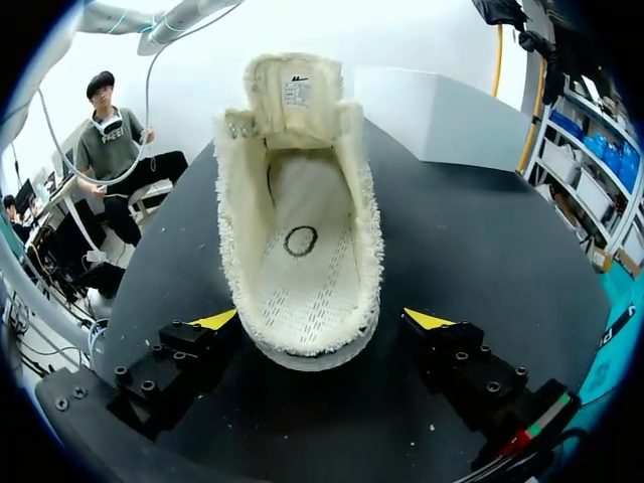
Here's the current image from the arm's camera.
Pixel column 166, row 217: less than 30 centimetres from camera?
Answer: yes
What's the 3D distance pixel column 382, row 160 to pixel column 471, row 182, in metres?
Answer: ~0.140 metres
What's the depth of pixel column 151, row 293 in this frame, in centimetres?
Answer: ~12.7 centimetres
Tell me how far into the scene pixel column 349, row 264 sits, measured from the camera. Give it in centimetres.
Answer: ~13.7 centimetres
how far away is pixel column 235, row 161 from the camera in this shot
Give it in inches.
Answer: ~4.4 inches
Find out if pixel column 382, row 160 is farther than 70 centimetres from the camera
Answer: no
